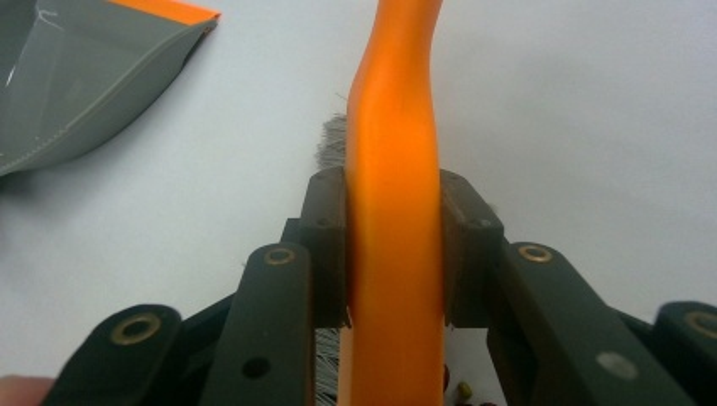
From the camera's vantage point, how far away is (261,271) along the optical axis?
6.7 cm

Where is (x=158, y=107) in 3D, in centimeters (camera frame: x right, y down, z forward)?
(-11.3, -5.4, 20.8)

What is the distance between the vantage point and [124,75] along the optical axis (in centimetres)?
18.4

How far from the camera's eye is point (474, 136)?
14.4 centimetres

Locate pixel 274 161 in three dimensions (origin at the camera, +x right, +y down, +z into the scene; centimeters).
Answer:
(-3.8, -1.9, 17.1)

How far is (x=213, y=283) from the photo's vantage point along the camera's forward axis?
0.162 metres

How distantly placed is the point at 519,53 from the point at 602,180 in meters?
0.061

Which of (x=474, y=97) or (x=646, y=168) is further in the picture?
(x=474, y=97)

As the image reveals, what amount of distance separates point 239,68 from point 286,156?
0.213 ft

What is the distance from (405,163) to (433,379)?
0.047 metres

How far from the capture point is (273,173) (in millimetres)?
169

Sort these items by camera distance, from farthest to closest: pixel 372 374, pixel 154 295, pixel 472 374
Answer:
pixel 154 295
pixel 472 374
pixel 372 374

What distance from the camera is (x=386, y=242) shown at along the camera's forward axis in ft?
0.258

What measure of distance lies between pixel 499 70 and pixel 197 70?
16.0 cm

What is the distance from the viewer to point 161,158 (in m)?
0.195

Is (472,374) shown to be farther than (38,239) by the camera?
No

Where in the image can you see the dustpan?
(76, 76)

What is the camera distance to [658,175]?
0.120 m
